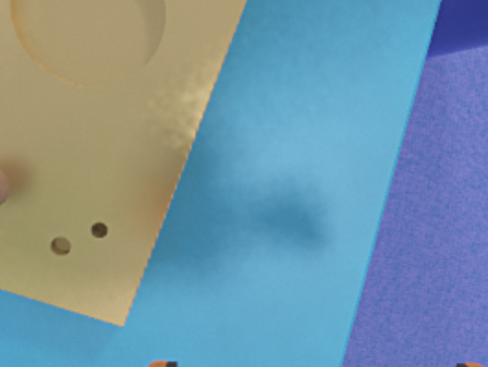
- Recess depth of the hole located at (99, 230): 0.5 in
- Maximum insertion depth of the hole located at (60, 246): 0.3 in
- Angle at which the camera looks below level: 81°
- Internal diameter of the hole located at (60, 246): 0.3 in
